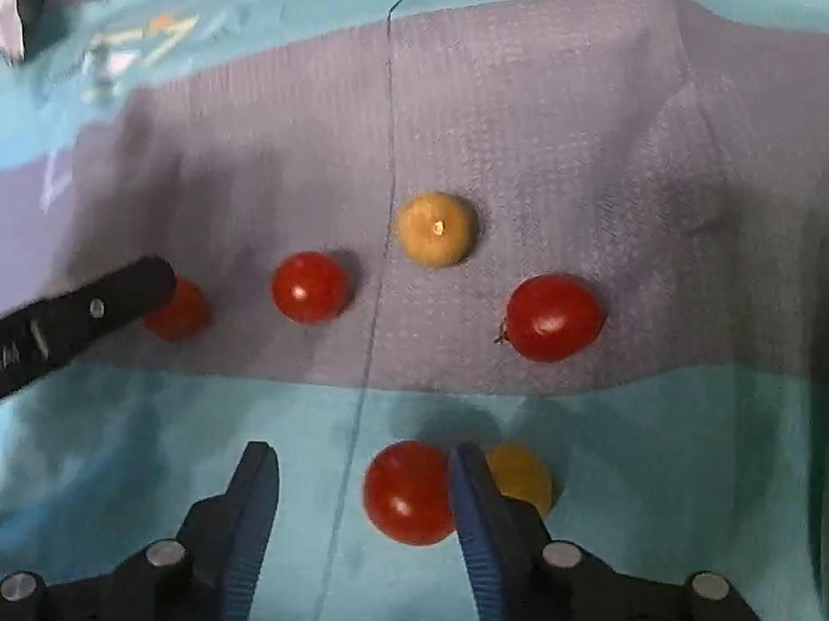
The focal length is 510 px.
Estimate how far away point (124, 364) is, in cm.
22.2
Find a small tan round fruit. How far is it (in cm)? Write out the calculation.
Location: (433, 226)
Edges: (396, 229), (475, 229)
Apparent span = 475 − 396 = 79 px
Actual span ≈ 2.7 cm
Depth = focal length × actual span ÷ apparent span = 510 × 2.7 ÷ 79 = 17.4 cm
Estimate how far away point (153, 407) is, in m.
0.212
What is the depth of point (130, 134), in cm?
24.9
